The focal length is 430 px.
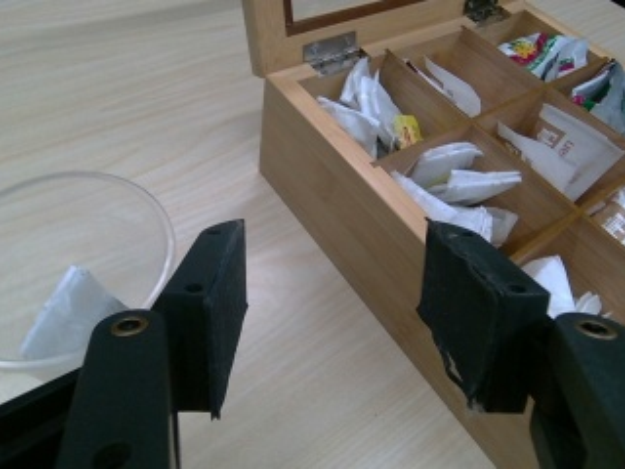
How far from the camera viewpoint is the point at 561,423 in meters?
0.069

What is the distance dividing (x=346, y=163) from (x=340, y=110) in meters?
0.035

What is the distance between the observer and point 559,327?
70 mm

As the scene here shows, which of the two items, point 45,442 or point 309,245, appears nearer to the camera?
point 45,442

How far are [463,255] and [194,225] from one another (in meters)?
0.196

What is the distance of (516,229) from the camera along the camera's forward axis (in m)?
0.226

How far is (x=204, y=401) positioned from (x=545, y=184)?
19.5 cm

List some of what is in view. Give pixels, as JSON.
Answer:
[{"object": "cup", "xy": [49, 268]}]

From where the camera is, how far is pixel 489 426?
0.636 ft

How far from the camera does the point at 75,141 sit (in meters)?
0.281

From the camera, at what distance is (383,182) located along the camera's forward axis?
0.633 feet

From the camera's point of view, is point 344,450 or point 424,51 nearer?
point 344,450

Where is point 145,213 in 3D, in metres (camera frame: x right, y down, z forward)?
(-0.059, -0.007, 0.149)

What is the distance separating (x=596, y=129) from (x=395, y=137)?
0.117m

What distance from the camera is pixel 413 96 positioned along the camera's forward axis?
0.252 meters

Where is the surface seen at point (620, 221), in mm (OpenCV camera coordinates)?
(160, -7, 223)

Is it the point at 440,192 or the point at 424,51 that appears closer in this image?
the point at 440,192

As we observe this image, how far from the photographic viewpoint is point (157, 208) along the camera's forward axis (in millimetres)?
144
